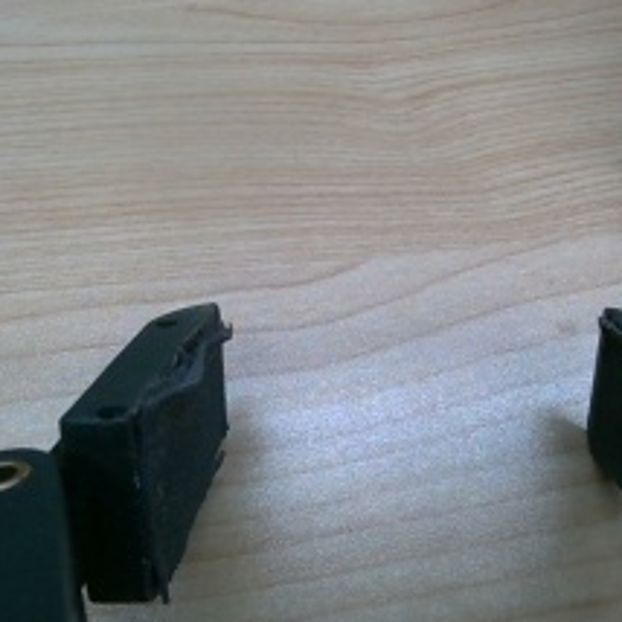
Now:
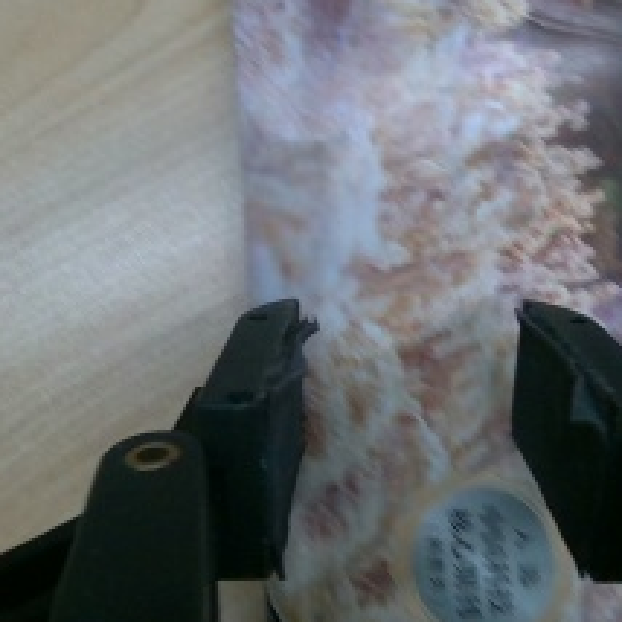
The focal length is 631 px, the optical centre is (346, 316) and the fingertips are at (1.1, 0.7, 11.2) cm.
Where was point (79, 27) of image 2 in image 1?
out of view
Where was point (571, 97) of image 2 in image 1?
out of view
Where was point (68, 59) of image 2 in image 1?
[610, 3]
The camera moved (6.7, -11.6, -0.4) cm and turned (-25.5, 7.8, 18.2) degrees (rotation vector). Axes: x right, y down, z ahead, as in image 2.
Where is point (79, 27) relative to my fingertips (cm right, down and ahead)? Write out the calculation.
In image 1: out of view, so can't triangulate
Depth by eye ≈ 12.6 cm
Right of the camera = (x - centre x) · depth / focal length = (79 - 346) · 12.6 / 631 = -5.3 cm
Down from the camera = (y - centre y) · depth / focal length = (27 - 316) · 12.6 / 631 = -5.8 cm
Offset = (right, down, depth) - fingertips = (-5.3, -5.8, 12.6) - (1.1, 0.7, 11.2) = (-6.4, -6.5, 1.4) cm
Between the fingers? no
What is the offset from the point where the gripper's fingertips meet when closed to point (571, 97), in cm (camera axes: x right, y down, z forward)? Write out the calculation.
In image 1: out of view, so can't triangulate
Depth by eye ≈ 12.6 cm
Right of the camera = (x - centre x) · depth / focal length = (571 - 346) · 12.6 / 631 = 4.5 cm
Down from the camera = (y - centre y) · depth / focal length = (97 - 316) · 12.6 / 631 = -4.4 cm
Offset = (right, down, depth) - fingertips = (4.5, -4.4, 12.6) - (1.1, 0.7, 11.2) = (3.4, -5.1, 1.4) cm
Between the fingers? no
